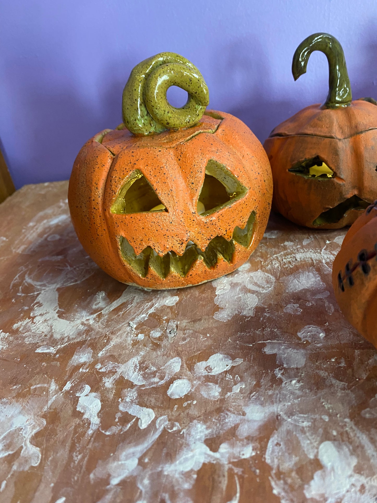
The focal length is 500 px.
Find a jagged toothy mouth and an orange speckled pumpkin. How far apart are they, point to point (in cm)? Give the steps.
Jagged toothy mouth: at (188, 254), depth ≈ 40.2 cm
Orange speckled pumpkin: at (171, 185), depth ≈ 36.0 cm
Offset across the image ≈ 5.1 cm
Depth offset = 40.2 - 36.0 = 4.2 cm
Total distance = sqrt(offset across the image^2 + depth offset^2) = sqrt(5.1^2 + 4.2^2) = 6.6 cm
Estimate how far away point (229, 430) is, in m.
0.30
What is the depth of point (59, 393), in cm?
33.4
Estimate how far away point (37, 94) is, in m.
0.55
